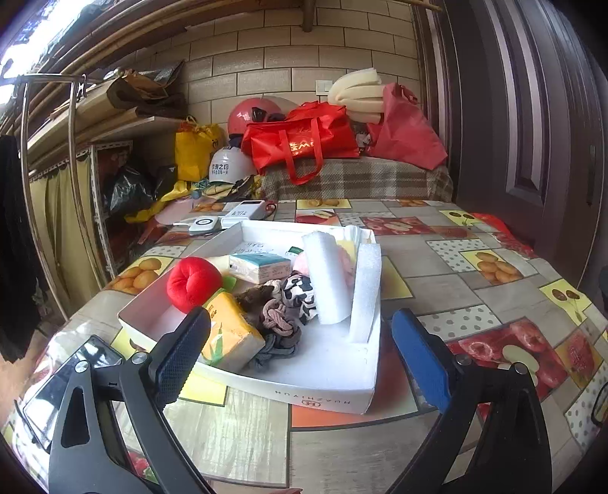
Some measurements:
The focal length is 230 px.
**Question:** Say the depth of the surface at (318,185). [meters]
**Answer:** 0.822

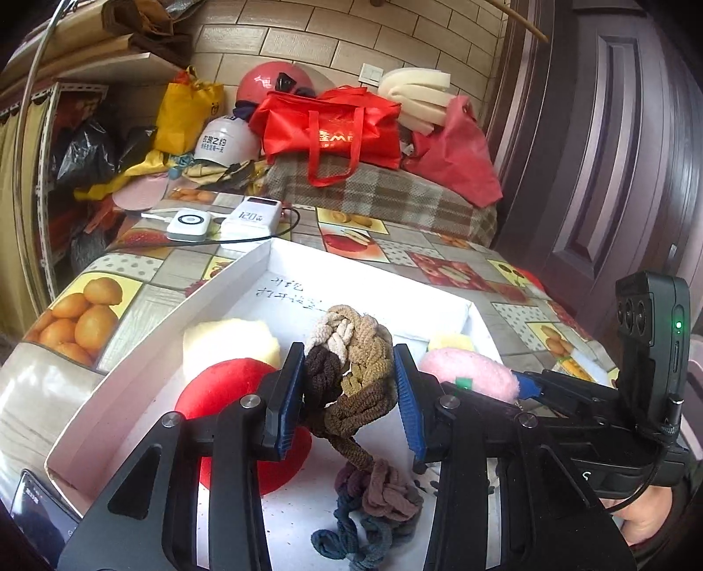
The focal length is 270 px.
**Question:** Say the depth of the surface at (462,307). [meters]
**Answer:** 0.287

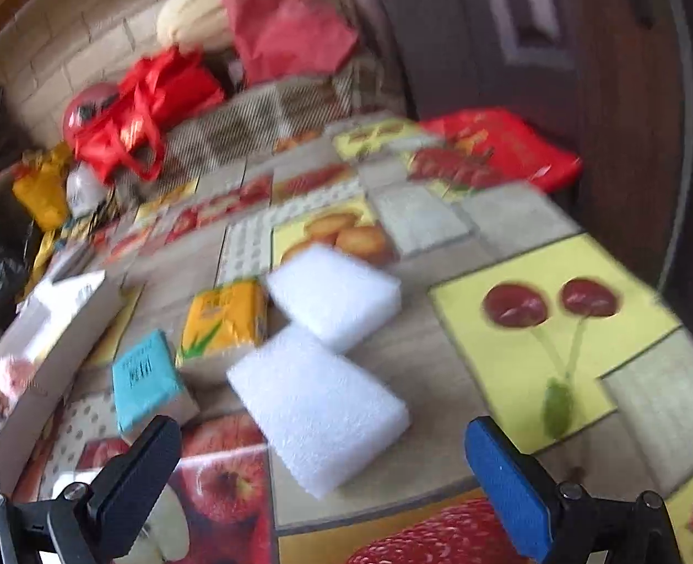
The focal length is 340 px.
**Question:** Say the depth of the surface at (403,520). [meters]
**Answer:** 0.108

